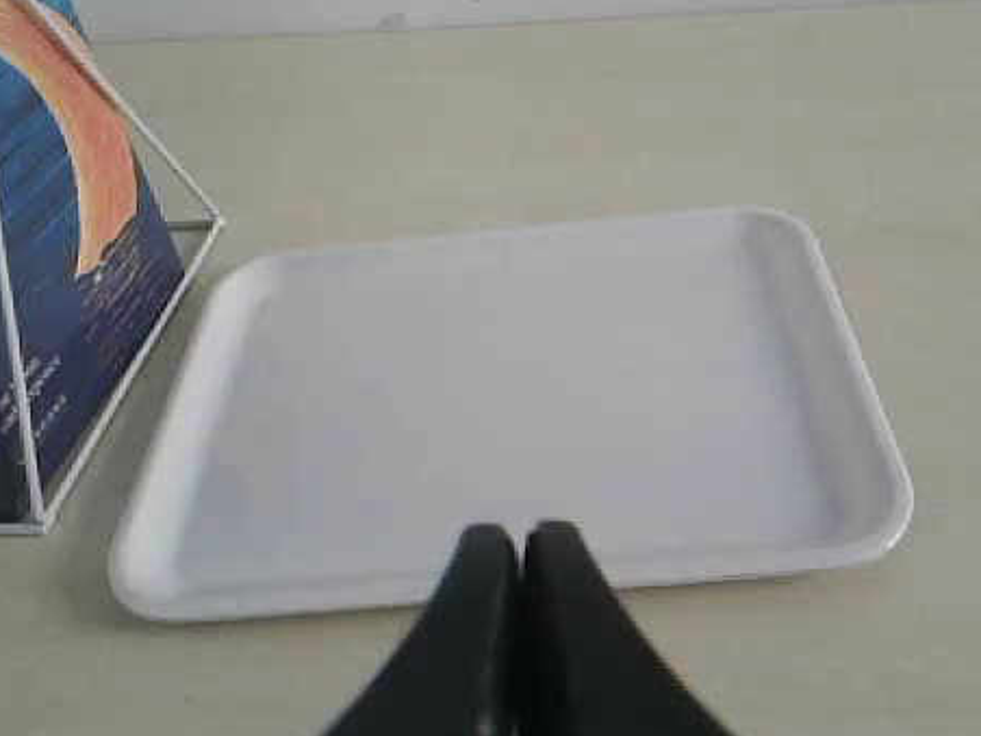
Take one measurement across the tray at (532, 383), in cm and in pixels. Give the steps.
Physical size ~ 26.4 cm
Edges: (153, 440), (873, 383)
Size in pixels = sqrt((873 - 153)**2 + (440 - 383)**2) = 722 px
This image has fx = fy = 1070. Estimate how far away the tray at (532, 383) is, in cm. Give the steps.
Distance from the camera = focal length * physical size / size in pixels = 1070 * 26.4 / 722 = 39.1 cm
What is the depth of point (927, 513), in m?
0.345
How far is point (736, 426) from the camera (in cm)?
37.9
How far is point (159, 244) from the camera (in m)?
0.475
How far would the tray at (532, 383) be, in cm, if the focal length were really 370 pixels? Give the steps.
Distance from the camera = focal length * physical size / size in pixels = 370 * 26.4 / 722 = 13.5 cm
